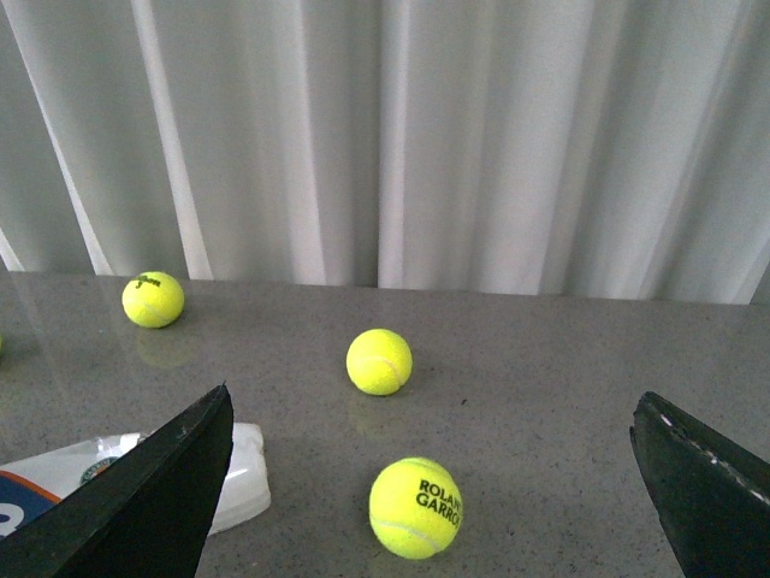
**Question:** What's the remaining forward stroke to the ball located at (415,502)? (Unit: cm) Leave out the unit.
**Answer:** 13.4

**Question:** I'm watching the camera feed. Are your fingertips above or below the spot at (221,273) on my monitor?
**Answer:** below

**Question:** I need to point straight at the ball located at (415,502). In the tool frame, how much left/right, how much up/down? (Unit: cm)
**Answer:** 1.2 to the right; 21.4 down

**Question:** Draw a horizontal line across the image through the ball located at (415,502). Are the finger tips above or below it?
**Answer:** above

